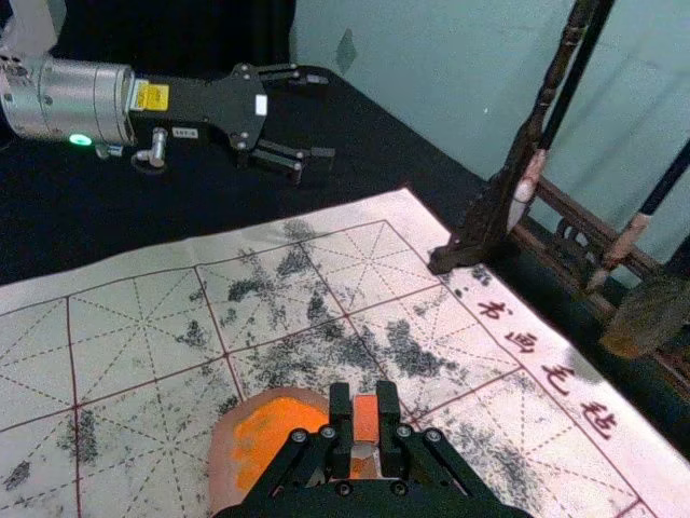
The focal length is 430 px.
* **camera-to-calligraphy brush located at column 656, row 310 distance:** 229 mm
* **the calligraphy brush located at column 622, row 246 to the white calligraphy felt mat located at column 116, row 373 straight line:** 339 mm
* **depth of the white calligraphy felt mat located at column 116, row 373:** 290 mm
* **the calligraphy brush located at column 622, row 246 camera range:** 257 mm
